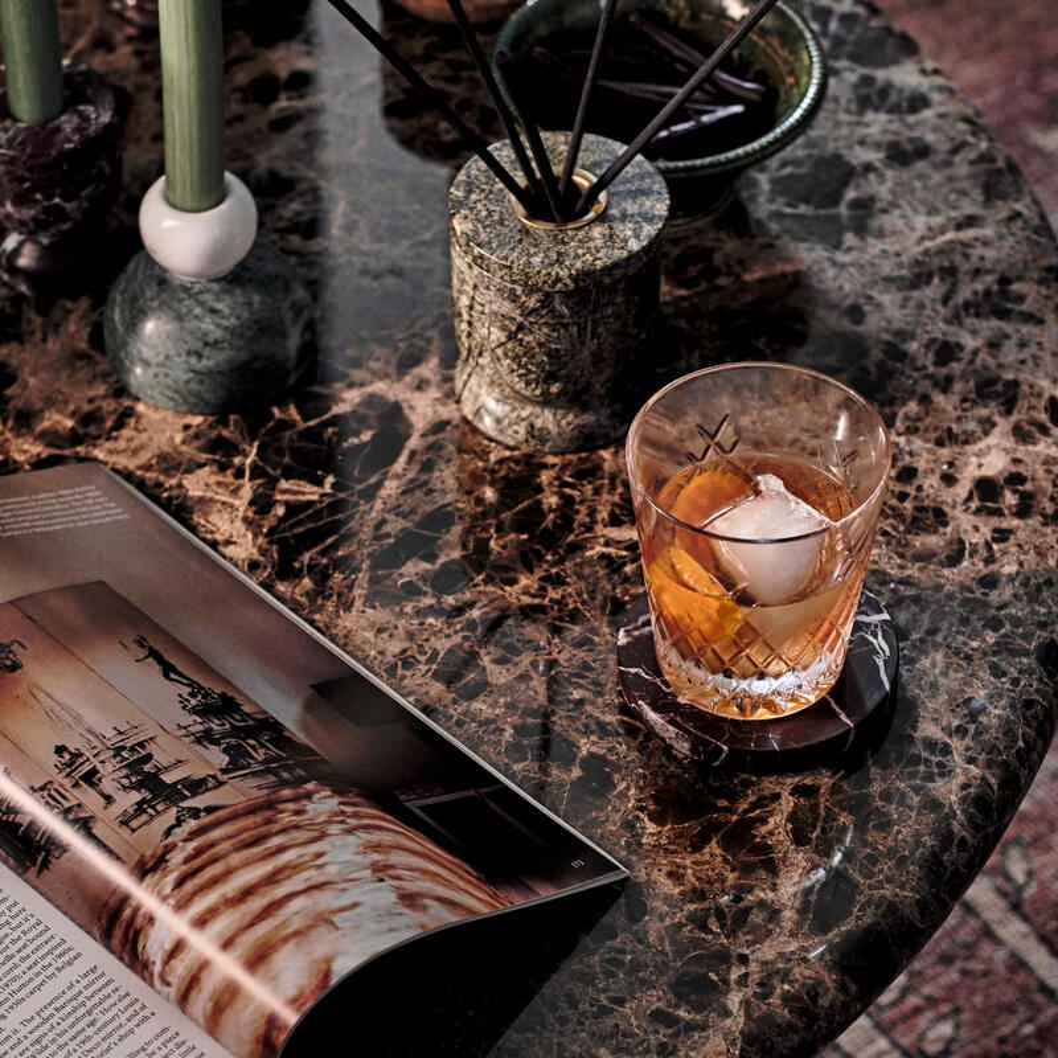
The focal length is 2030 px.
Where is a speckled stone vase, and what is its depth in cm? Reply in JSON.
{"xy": [554, 306], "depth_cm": 71.7}
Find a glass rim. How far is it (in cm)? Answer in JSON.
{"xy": [775, 368], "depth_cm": 67.9}
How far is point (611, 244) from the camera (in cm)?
71.1
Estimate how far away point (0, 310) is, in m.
0.841
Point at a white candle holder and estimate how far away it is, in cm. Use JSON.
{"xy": [208, 311], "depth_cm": 76.9}
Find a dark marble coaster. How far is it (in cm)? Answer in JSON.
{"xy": [761, 734], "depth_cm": 67.3}
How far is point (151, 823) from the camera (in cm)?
64.1
